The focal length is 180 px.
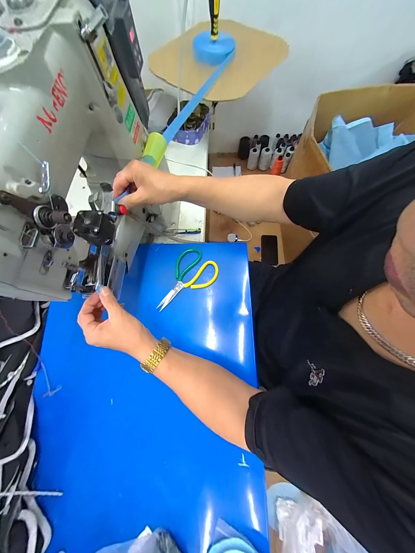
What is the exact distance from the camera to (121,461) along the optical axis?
42.3cm

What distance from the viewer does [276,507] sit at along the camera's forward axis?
1.386 feet

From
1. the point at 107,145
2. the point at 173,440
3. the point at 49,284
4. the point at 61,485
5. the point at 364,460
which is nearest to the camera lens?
the point at 364,460

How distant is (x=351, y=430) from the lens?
0.171 m

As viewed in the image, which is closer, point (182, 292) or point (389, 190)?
point (389, 190)

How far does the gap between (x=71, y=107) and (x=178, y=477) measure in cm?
76.5

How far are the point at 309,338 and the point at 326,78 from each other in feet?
4.149

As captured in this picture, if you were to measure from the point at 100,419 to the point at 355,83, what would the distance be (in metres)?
1.819

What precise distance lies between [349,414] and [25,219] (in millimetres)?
375

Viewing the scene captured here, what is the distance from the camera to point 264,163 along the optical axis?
1.052 m

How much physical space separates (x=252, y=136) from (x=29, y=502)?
163.1 centimetres

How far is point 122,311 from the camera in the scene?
0.995 feet

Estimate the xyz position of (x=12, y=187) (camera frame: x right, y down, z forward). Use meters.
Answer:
(-0.177, -0.080, 0.160)

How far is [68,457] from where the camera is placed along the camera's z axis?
406 millimetres

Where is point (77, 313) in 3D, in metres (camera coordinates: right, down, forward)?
(-0.390, 0.110, 0.527)

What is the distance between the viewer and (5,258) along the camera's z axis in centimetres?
15.8

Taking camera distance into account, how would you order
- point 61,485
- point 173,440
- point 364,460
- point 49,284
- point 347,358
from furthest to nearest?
point 173,440 → point 61,485 → point 49,284 → point 347,358 → point 364,460

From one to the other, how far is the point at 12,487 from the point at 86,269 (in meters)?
0.457

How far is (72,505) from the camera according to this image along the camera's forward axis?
373mm

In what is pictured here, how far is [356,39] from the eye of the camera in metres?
0.796

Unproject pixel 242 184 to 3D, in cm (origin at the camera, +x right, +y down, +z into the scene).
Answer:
(6.9, -18.2, 34.7)

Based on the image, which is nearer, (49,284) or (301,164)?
(49,284)

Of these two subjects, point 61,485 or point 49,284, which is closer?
point 49,284
